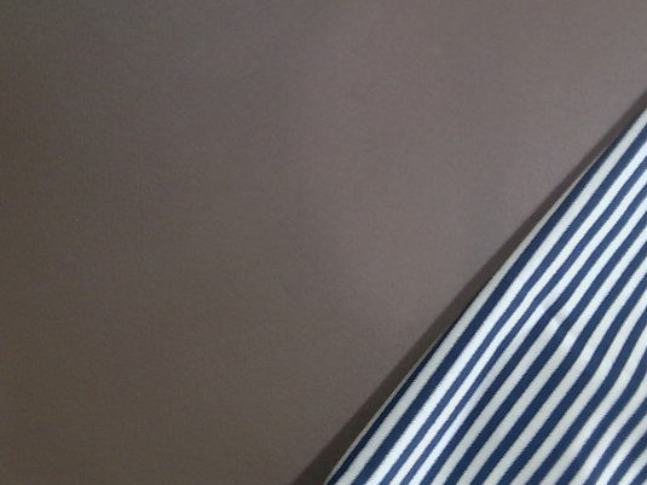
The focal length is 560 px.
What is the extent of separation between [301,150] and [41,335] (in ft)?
0.314

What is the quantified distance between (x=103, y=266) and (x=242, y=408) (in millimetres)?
59

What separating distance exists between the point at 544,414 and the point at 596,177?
0.261 ft

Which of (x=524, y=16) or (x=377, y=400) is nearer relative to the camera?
(x=377, y=400)

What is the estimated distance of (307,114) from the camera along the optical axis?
18.3 centimetres

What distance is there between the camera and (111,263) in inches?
6.68

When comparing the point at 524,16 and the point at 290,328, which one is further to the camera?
the point at 524,16

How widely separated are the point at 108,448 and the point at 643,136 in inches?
7.78

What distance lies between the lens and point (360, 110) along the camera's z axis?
0.605 ft

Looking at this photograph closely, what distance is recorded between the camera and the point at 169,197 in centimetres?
17.4

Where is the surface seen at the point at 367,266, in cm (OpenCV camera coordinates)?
(1.4, 0.8, 17.6)

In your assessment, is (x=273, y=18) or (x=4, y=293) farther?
(x=273, y=18)

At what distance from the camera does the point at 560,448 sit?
0.167 meters

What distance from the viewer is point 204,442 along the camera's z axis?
0.535 ft

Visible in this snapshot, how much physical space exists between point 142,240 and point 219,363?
44 mm

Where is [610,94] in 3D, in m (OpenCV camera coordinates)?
(0.098, -0.050, 0.193)

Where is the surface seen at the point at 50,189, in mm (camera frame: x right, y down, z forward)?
(-83, -16, 172)

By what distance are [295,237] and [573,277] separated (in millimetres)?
90

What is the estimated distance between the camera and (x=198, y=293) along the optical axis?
0.559 feet

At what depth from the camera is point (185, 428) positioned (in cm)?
16.3

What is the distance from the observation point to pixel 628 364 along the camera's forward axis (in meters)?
0.173
